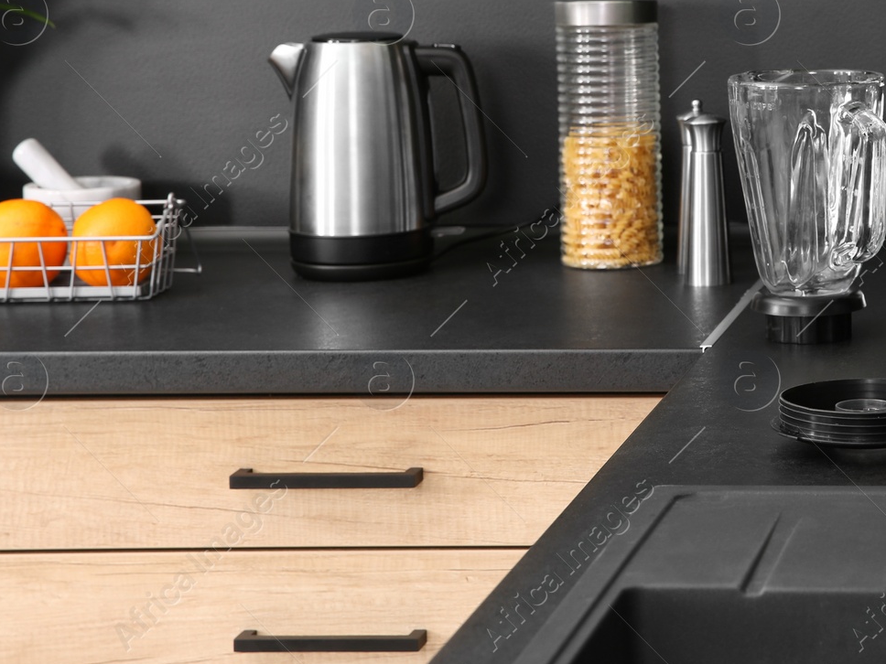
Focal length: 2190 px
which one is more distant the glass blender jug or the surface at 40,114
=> I'd go with the surface at 40,114.
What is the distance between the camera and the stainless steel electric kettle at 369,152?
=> The stainless steel electric kettle at 369,152 sits about 2.01 m away.
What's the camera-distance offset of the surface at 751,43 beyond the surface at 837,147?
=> The surface at 751,43 is 0.32 m farther back.
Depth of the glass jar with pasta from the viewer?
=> It's about 2.07 m away.
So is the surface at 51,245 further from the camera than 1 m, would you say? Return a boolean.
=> true
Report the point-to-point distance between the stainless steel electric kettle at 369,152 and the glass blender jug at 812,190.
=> Estimated: 0.42 m.
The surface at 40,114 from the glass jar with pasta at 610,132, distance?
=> Roughly 0.62 m in a straight line.
